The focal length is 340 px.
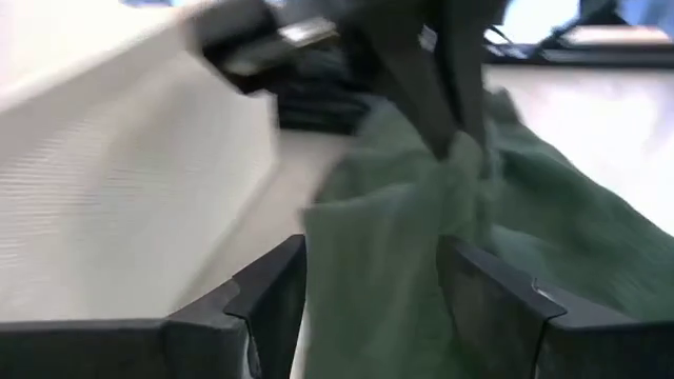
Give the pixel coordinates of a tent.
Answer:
(462, 158)

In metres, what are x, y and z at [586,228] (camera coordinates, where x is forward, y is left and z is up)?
(0.285, -0.207, -0.031)

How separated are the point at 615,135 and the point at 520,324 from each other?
492 mm

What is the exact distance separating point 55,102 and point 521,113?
521 millimetres

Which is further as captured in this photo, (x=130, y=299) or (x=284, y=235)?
(x=284, y=235)

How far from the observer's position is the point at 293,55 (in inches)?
5.95

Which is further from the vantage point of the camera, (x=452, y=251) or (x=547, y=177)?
(x=547, y=177)

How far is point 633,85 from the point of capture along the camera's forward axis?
51.0 cm

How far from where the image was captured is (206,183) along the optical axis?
0.976 feet

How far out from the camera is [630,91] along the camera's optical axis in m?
0.499

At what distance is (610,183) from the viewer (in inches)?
14.37

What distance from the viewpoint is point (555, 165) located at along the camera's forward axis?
32.2cm

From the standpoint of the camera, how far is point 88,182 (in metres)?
0.190

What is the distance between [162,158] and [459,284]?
0.729 ft

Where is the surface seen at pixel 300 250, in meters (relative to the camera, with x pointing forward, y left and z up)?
(0.094, 0.011, -0.016)

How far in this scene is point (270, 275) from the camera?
76 mm

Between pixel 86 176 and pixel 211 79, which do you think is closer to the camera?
pixel 86 176

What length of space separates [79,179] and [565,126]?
528 mm
